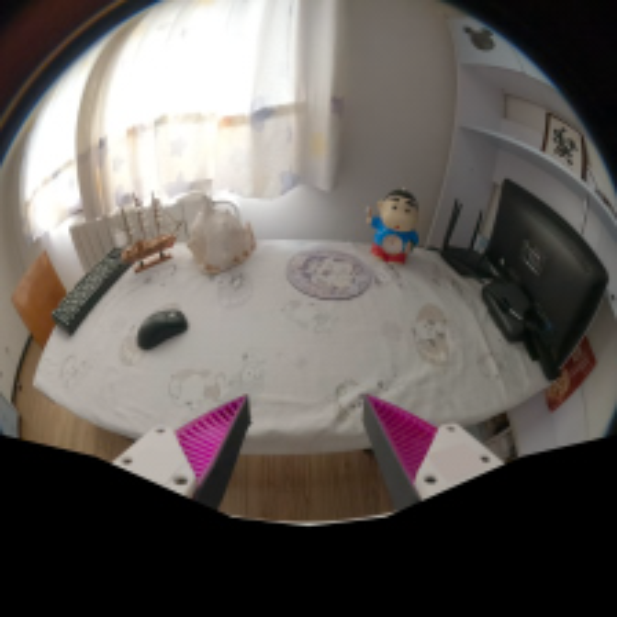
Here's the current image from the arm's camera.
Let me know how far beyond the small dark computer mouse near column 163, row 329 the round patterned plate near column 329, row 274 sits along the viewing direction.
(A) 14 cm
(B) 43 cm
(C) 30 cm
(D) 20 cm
(D)
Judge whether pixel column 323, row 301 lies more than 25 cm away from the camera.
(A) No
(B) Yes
(B)
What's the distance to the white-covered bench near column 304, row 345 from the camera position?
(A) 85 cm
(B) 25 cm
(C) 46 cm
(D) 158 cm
(C)
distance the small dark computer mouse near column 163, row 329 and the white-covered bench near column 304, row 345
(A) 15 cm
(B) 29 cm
(B)
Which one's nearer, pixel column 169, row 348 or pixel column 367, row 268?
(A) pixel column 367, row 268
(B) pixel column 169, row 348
(B)
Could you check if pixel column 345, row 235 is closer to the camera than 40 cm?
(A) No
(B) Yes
(A)
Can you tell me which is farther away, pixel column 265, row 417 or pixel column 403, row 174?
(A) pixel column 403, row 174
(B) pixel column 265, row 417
(A)
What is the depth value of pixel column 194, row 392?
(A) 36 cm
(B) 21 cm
(A)
